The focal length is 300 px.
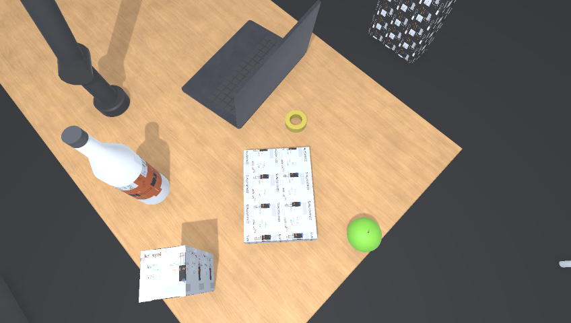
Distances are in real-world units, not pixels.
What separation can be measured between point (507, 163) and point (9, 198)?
261.6 centimetres

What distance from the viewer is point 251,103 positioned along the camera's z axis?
2.394 feet

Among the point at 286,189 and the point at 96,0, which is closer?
the point at 286,189

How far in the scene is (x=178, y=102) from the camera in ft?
2.698

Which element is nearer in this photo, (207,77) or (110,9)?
(207,77)

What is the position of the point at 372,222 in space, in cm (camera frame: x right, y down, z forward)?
(18.5, 12.9, 64.6)

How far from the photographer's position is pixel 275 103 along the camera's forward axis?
819mm

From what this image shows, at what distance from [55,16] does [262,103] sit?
0.457 meters

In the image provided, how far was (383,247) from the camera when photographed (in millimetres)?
1475

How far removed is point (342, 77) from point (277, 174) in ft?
1.146

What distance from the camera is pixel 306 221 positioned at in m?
0.669

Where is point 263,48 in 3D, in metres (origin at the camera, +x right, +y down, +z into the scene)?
(-0.063, -0.324, 0.870)

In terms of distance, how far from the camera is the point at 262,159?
72.2 cm

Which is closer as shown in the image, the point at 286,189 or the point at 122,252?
the point at 286,189

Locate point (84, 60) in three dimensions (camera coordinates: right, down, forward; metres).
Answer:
(-0.430, -0.215, 0.651)

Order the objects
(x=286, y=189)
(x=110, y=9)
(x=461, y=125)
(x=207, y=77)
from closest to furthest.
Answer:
(x=286, y=189), (x=207, y=77), (x=110, y=9), (x=461, y=125)

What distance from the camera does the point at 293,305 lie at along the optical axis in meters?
0.643

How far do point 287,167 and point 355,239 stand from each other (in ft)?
0.725

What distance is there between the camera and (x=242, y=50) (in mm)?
868

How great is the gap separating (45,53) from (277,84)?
687mm

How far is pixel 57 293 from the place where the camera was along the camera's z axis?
4.628ft

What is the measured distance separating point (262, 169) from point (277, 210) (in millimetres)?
103

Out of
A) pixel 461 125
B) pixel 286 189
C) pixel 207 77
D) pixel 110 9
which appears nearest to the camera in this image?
pixel 286 189
